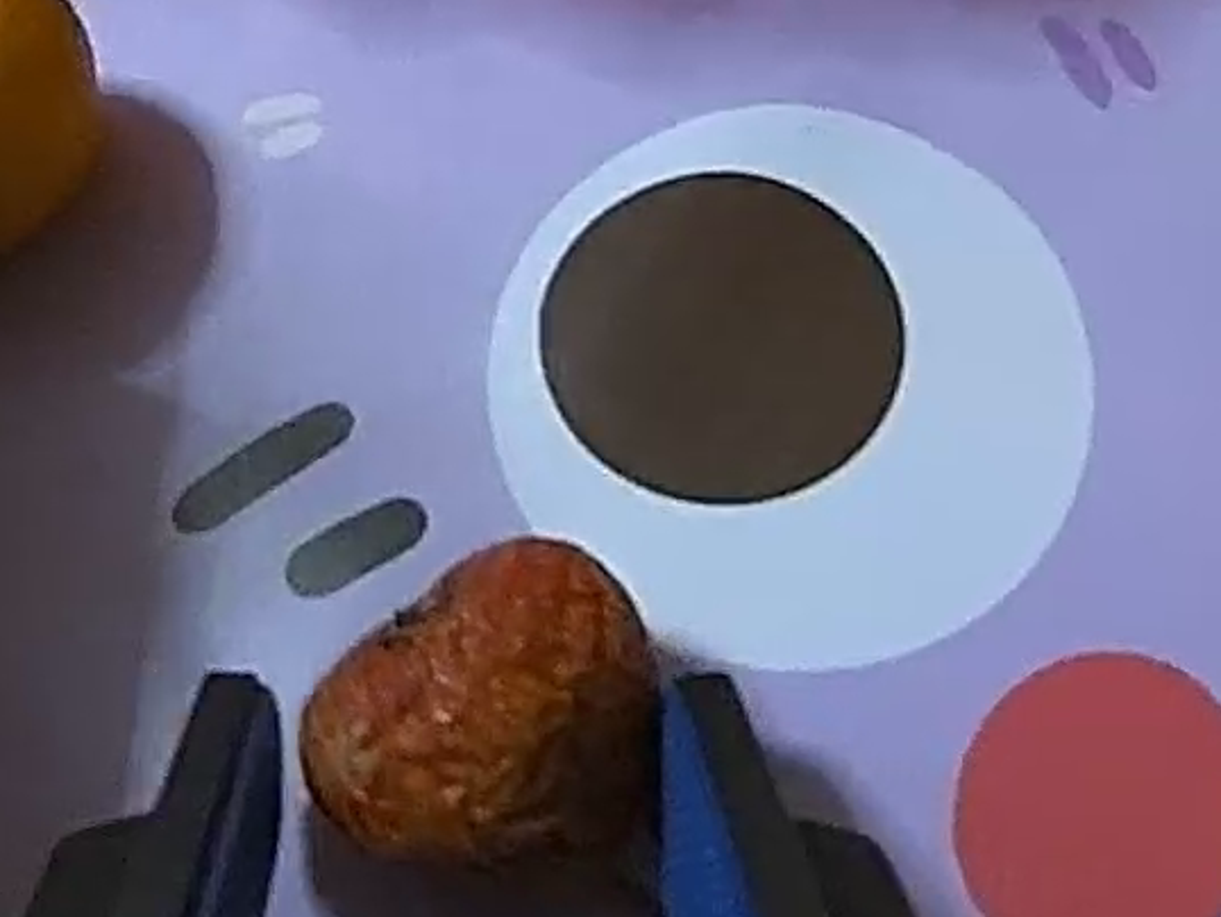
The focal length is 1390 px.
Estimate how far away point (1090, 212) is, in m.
0.152
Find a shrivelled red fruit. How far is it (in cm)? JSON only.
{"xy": [484, 704], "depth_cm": 10.7}
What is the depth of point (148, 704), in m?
0.142
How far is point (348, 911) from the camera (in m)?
0.129
